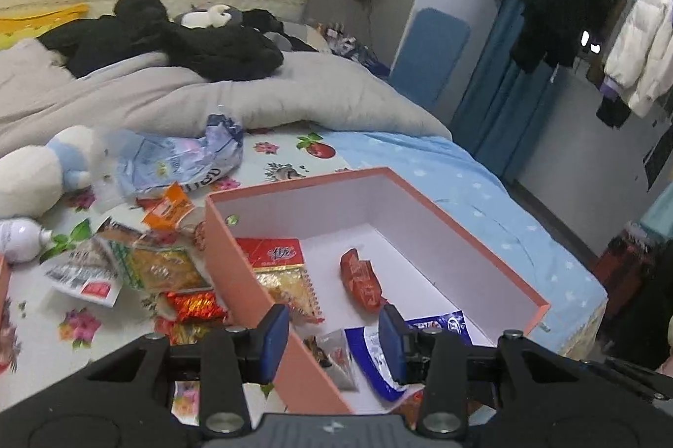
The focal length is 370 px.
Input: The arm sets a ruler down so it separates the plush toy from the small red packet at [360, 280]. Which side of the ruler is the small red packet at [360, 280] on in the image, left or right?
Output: Right
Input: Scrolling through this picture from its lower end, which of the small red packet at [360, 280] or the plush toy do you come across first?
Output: The small red packet
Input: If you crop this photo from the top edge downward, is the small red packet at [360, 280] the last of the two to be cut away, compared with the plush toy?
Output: Yes
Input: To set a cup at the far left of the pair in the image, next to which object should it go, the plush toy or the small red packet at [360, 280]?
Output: The plush toy
